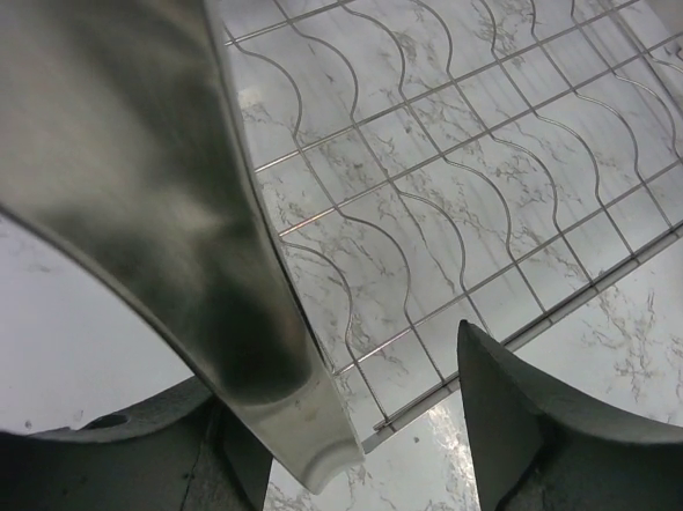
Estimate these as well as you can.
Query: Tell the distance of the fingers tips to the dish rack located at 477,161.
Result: 23.3 cm.
